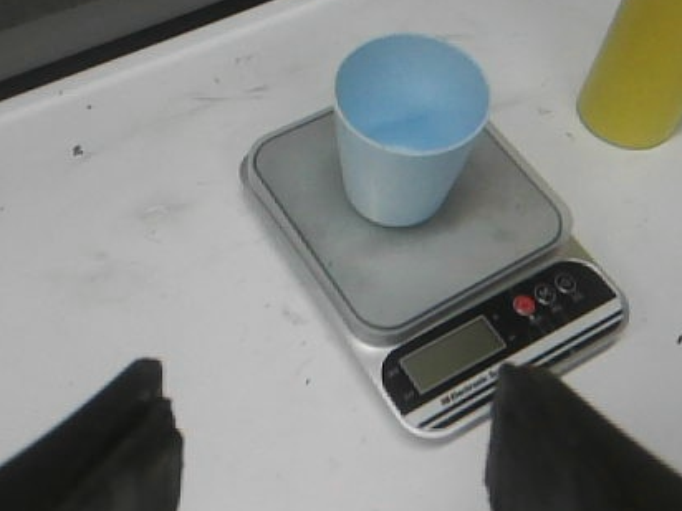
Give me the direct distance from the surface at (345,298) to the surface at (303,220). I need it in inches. Approximately 2 inches.
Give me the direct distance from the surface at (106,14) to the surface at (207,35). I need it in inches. Approximately 3 inches.
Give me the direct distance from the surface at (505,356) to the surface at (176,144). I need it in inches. Approximately 9 inches.
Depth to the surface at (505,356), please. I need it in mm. I'd say 421 millimetres.
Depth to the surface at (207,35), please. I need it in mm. The depth is 556 millimetres.
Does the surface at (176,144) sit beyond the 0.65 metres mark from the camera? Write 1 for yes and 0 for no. 0
